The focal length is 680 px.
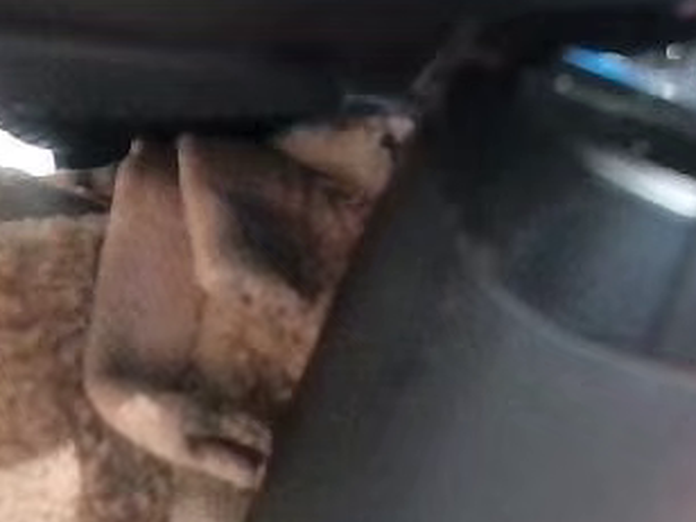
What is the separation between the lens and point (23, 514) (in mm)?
69

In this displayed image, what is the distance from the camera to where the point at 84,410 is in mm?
71

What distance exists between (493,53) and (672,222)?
1.9 centimetres

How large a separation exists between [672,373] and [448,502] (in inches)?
0.77

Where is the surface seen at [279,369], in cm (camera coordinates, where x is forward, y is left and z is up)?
(7.0, 0.7, -1.1)

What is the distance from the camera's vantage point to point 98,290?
2.69 inches

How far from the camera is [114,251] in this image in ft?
0.223

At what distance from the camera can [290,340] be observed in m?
0.069

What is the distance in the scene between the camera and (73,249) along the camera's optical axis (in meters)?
0.069

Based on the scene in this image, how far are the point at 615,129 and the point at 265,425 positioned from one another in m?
0.041

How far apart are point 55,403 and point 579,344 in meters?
0.052

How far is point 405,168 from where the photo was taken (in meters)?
0.063

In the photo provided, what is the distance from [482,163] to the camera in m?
0.057

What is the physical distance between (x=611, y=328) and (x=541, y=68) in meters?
0.021

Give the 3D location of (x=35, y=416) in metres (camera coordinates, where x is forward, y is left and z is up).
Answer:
(0.070, 0.034, -0.017)

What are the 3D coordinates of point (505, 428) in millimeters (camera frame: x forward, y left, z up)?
(55, -12, -13)

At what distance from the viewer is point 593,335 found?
5.4 cm
